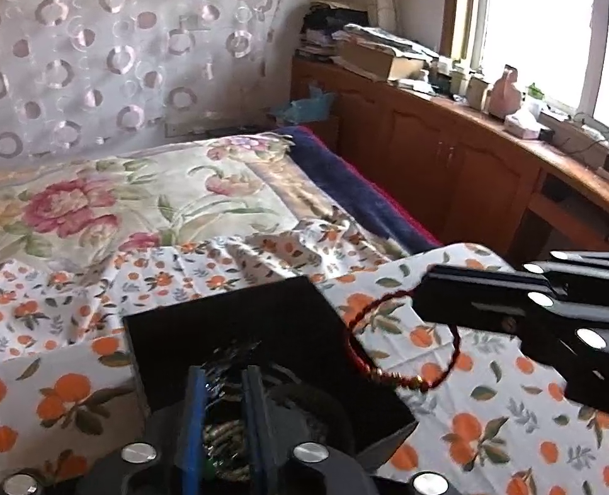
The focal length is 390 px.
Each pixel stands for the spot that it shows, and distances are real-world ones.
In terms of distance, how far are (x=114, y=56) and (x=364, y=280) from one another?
180.3 cm

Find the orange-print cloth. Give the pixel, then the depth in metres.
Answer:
[509,420], 0.251 metres

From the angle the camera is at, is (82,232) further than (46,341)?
Yes

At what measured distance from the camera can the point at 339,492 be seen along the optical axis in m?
0.064

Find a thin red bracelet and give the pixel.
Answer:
[405, 351]

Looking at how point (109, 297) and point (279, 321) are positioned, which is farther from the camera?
point (109, 297)

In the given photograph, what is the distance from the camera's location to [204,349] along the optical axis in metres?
0.245

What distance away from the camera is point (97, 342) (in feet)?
0.825

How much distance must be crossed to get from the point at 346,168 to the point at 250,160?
1.015 ft

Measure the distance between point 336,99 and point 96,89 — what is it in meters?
1.197

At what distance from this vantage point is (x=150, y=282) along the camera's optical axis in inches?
27.50

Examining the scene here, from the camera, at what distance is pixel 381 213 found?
3.451 feet

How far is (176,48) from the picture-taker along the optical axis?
5.605 feet

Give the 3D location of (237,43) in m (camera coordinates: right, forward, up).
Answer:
(-0.303, 1.842, 1.093)

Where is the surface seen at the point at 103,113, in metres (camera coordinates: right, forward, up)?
(-0.970, 1.676, 0.699)

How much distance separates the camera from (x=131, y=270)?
0.705 m

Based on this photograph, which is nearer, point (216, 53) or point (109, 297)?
point (109, 297)

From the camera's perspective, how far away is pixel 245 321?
25.4 centimetres

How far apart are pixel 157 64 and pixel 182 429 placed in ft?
6.588

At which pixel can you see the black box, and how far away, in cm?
(175, 338), 22.8 cm
